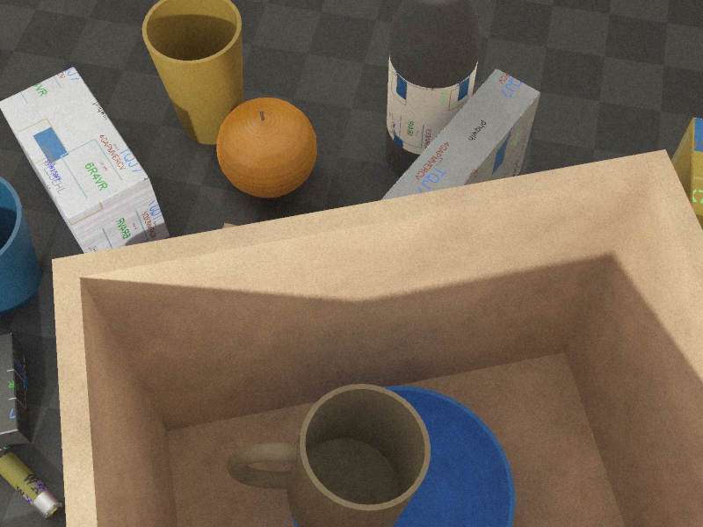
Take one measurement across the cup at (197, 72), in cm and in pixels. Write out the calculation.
Physical span ≈ 6.0 cm
Opposite edges: (159, 73), (242, 71)
Span in pixels = √((242 - 159)² + (73 - 71)²) = 83 px
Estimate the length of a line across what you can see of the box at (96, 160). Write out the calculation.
Physical span ≈ 6.1 cm
Opposite edges: (47, 191), (125, 144)
Span in pixels = √((125 - 47)² + (191 - 144)²) = 91 px
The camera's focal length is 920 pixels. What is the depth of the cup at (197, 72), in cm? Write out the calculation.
Distance from the camera = focal length × physical span / span in pixels = 920 × 6.0 / 83 = 66.5 cm
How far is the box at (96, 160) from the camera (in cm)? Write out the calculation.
Distance from the camera = focal length × physical span / span in pixels = 920 × 6.1 / 91 = 61.7 cm
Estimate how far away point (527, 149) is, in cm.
72.3
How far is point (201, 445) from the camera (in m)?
0.61
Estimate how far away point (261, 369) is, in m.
0.55
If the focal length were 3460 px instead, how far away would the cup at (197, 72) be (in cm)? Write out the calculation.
Distance from the camera = focal length × physical span / span in pixels = 3460 × 6.0 / 83 = 250.1 cm
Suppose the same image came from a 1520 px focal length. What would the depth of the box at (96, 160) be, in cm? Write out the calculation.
Distance from the camera = focal length × physical span / span in pixels = 1520 × 6.1 / 91 = 101.9 cm
